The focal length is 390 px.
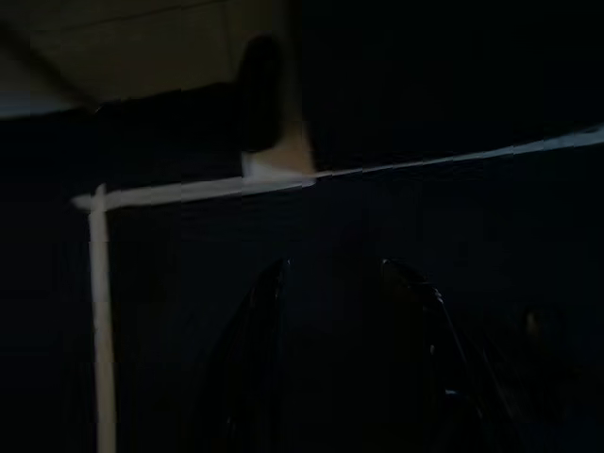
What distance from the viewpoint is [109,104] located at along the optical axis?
555 millimetres

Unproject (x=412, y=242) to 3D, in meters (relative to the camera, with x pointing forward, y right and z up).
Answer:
(0.483, 0.134, -0.021)

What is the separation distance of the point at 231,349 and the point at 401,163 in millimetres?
455

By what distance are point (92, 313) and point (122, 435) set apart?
0.160 m

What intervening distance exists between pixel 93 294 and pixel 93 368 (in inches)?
3.77

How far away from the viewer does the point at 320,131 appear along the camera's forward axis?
0.512 meters

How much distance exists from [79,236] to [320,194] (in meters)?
0.337

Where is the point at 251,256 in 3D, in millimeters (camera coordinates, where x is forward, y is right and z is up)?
(499, -71, -40)

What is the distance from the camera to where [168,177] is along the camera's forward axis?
0.526 meters

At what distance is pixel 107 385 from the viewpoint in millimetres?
496

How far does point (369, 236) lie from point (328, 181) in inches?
3.49

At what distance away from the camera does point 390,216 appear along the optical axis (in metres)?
0.490

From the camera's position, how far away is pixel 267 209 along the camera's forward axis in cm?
50.7

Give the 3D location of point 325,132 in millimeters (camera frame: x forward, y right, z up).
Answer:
(511, 25, 124)

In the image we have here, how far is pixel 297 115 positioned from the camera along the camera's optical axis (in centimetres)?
51.9

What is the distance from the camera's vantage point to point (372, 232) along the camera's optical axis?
48.9 centimetres

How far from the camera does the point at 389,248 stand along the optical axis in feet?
1.590

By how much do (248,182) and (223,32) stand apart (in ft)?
0.767
